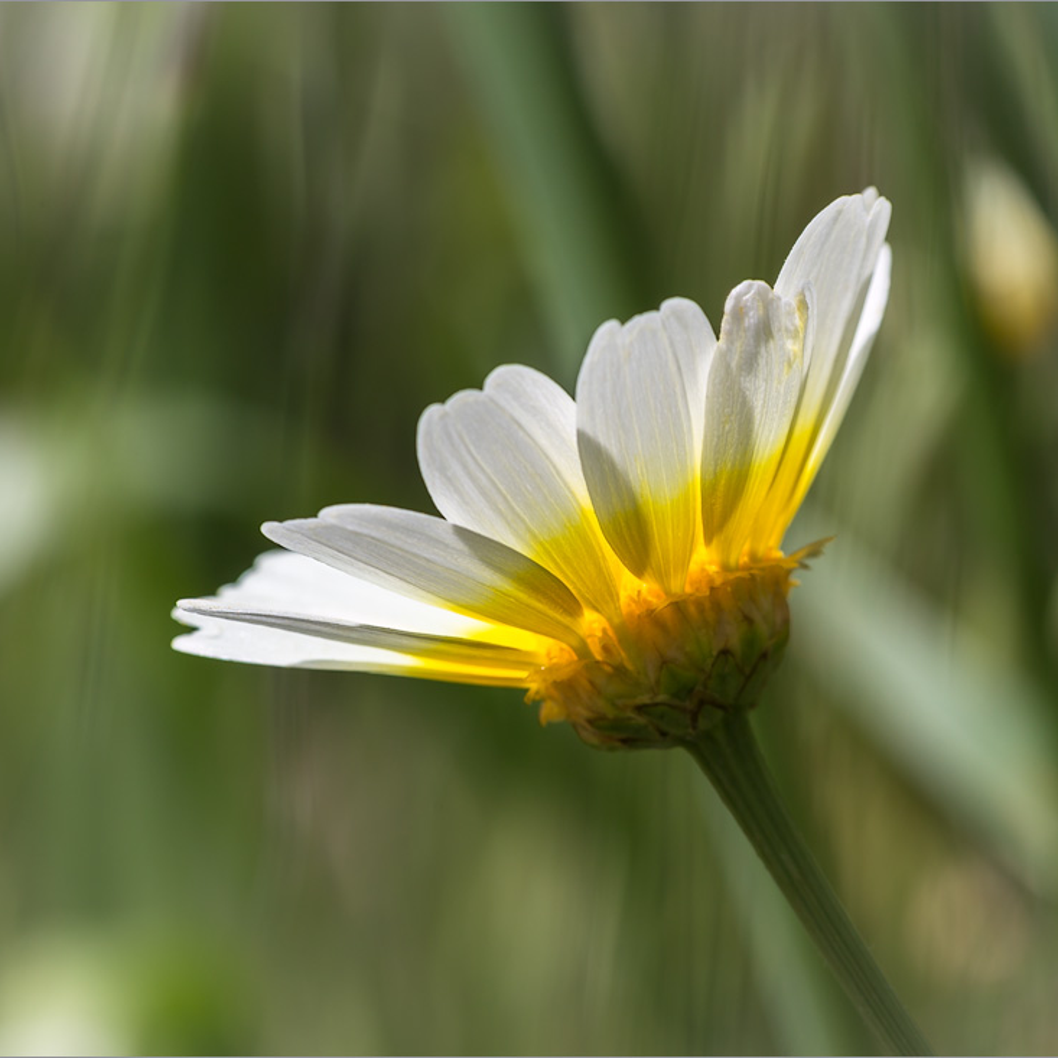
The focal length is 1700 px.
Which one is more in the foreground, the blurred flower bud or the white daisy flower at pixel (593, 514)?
It's the white daisy flower.
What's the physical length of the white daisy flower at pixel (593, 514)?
I'd say 4.3cm.
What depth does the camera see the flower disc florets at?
The flower disc florets sits about 9.4cm away.
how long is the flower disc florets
Roughly 1.6cm at its longest.
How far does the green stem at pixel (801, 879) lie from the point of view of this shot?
Somewhere near 9.1cm.
